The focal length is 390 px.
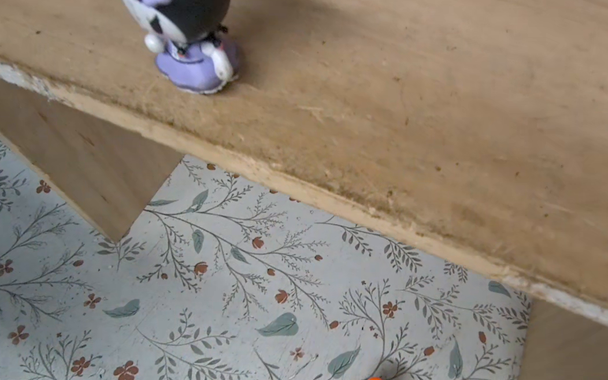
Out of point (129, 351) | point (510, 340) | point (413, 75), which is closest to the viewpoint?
point (413, 75)

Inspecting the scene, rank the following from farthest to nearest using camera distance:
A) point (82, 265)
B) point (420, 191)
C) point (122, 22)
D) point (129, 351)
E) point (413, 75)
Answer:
point (82, 265)
point (129, 351)
point (122, 22)
point (413, 75)
point (420, 191)

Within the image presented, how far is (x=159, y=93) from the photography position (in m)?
0.175

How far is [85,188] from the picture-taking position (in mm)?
340

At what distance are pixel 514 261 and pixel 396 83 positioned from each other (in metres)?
0.088

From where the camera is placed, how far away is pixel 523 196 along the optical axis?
137 mm

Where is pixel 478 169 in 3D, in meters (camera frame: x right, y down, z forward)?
(0.069, -0.008, 0.145)

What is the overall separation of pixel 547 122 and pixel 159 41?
15.6cm

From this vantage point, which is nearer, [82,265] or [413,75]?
[413,75]

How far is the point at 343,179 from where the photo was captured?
0.485ft

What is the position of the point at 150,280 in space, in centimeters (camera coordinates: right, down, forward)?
(-13.0, 7.6, 36.7)

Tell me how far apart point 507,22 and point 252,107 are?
0.135 meters

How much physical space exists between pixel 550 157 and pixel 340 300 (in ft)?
0.762

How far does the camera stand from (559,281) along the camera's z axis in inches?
4.69

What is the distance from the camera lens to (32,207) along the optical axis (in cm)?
41.6

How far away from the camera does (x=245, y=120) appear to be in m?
0.166

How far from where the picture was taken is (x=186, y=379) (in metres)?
0.319

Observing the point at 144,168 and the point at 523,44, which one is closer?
the point at 523,44

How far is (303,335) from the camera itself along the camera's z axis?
328mm

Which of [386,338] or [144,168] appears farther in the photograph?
[144,168]

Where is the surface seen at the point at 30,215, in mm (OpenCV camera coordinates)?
(-243, 26, 411)

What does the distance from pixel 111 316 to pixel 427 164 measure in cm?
31.0

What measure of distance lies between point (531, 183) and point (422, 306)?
0.216 meters
